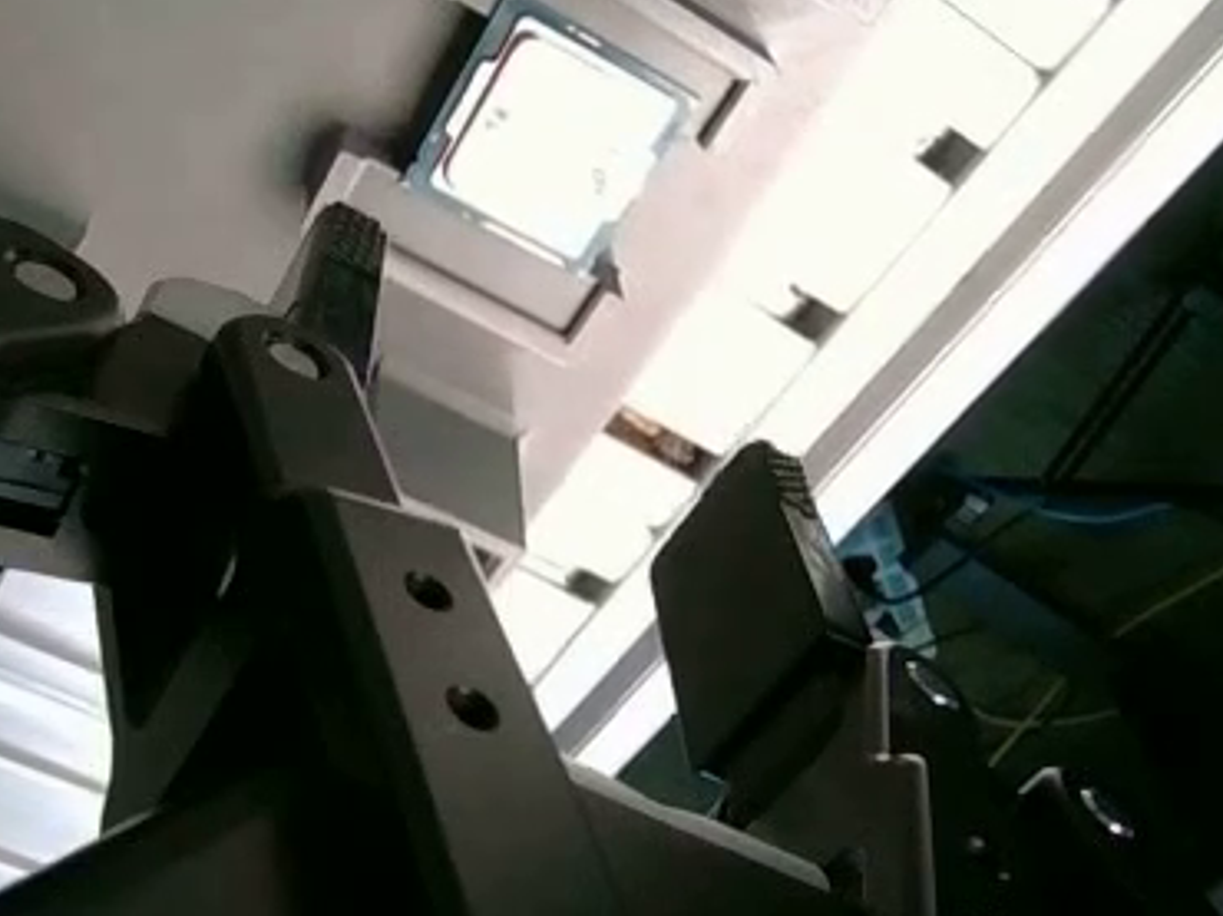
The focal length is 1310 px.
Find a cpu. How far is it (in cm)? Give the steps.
Location: (550, 130)
Edge pixels: (455, 82), (642, 182)
Apparent size = √((642 − 455)² + (182 − 82)²) = 212 px
Real size ≈ 3.6 cm
Depth = focal length × real size / apparent size = 1310 × 3.6 / 212 = 22.2 cm
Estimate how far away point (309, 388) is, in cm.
11.2
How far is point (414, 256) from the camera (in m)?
0.238
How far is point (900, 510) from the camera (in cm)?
129.3
